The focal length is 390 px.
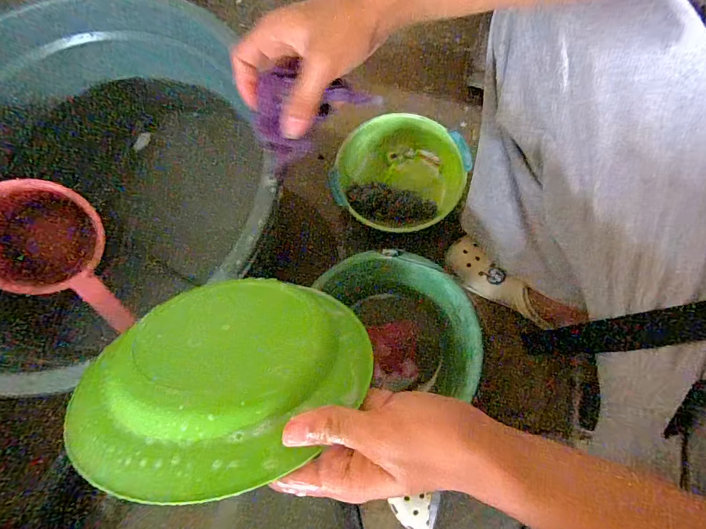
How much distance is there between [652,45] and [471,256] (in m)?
0.356

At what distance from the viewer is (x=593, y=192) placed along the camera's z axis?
0.351 meters

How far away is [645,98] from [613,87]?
0.029 m

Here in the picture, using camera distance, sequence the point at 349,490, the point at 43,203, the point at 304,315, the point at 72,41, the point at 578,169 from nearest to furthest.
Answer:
the point at 349,490 < the point at 304,315 < the point at 578,169 < the point at 43,203 < the point at 72,41

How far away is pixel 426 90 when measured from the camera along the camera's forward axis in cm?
75.4

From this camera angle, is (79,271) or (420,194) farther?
(420,194)

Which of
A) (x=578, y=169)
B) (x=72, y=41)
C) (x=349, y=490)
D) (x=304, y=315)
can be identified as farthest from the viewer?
(x=72, y=41)

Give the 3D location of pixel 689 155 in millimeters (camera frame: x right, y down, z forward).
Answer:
(299, -97, 330)

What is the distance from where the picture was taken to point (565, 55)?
1.090 ft

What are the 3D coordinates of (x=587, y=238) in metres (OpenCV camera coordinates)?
(0.234, -0.025, 0.375)

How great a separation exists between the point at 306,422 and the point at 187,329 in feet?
0.400

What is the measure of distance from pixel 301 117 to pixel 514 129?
8.49 inches

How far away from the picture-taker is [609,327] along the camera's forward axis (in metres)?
0.365

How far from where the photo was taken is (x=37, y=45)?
57.3 cm

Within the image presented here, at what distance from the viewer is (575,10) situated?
1.065ft

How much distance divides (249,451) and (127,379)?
0.095 m

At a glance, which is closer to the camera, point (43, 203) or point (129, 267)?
point (43, 203)

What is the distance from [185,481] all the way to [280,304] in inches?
5.60

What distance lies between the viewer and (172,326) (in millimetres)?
298

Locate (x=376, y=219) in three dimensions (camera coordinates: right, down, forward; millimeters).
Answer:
(39, -71, 626)

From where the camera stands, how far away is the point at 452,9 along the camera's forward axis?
1.073 ft

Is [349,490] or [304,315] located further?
[304,315]

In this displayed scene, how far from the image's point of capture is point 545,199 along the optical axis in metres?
0.412
